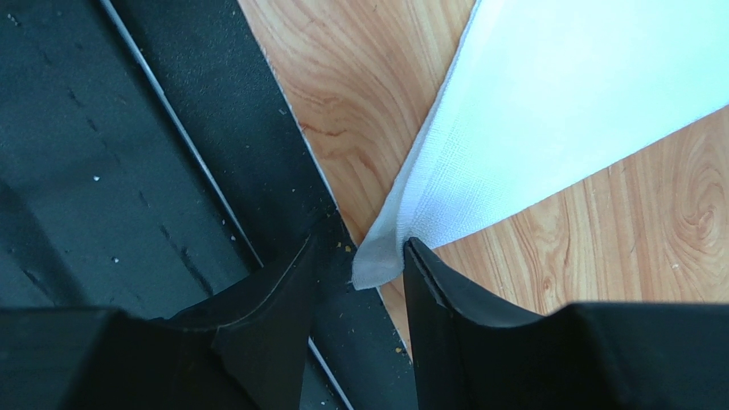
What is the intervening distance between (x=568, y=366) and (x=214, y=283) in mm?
130

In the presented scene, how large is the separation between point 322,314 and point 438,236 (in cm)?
6.0

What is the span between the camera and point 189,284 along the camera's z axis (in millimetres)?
136

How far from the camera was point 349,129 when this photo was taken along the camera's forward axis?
0.442 ft

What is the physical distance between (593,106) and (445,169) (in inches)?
2.74

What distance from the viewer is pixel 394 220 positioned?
0.481 ft

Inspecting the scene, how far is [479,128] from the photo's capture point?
0.144m

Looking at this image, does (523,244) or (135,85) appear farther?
(523,244)

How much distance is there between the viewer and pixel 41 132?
0.112 metres

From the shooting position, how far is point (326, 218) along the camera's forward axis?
150 millimetres

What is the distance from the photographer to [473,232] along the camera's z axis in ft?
0.515

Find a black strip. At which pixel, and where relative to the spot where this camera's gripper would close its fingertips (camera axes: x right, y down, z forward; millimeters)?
(154, 128), offset (-66, -42, -31)

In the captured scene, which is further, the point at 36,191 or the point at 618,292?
the point at 618,292

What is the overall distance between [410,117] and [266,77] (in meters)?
0.057

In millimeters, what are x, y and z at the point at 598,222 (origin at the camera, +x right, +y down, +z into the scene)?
(113, 9, 172)

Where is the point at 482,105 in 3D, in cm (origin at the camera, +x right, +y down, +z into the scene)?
(4.7, -3.8, 14.2)

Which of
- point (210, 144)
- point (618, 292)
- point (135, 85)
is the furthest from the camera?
point (618, 292)

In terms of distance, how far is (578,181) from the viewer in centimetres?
16.3
